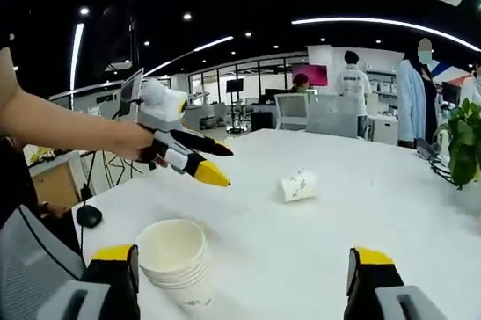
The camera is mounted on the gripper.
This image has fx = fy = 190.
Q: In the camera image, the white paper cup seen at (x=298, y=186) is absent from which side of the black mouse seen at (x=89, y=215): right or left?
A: Left
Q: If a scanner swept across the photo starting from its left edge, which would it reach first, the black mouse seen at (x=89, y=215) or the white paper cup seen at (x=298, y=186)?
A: The black mouse
